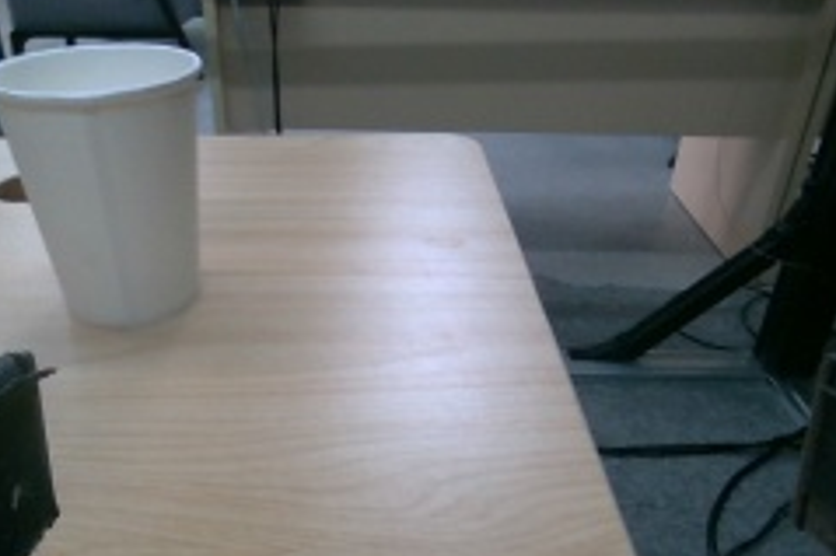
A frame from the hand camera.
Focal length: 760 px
width across the cup located at column 96, row 99: 5.8 centimetres
length estimate for the cup located at column 96, row 99: 10.5 centimetres
